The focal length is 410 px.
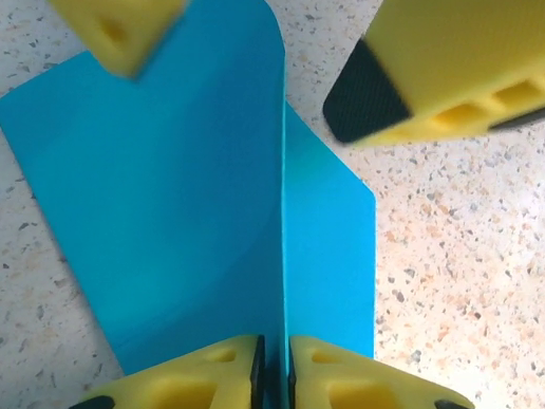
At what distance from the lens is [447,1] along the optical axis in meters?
0.069

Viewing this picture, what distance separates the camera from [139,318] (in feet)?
0.378

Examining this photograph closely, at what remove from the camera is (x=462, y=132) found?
9.9cm

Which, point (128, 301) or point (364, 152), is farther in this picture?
point (364, 152)

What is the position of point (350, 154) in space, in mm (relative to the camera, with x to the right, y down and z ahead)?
(29, -19, 157)

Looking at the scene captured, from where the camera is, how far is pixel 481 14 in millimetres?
66

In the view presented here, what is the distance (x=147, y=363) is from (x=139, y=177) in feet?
0.191

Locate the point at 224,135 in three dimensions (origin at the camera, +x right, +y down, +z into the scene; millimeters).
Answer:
(-17, -25, 148)

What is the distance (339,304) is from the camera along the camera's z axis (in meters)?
0.128

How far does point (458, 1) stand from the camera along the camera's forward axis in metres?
0.067

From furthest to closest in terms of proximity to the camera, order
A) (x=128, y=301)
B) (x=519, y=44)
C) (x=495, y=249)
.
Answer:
(x=495, y=249) > (x=128, y=301) > (x=519, y=44)

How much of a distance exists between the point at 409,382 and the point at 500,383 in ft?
0.264

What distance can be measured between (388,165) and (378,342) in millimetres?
67

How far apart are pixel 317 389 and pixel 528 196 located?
14.1 centimetres

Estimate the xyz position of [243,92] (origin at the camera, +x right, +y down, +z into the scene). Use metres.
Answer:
(-0.011, -0.043, 0.158)

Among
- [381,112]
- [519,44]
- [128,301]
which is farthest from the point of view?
[128,301]

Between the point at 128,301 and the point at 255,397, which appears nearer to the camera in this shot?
the point at 255,397

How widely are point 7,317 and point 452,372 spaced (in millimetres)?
130

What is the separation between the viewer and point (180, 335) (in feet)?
0.377

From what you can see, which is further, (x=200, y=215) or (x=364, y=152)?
(x=364, y=152)

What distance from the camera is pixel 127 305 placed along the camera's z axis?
116 mm

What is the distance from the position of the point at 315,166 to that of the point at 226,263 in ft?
0.161

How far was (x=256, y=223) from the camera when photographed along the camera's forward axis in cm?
13.4
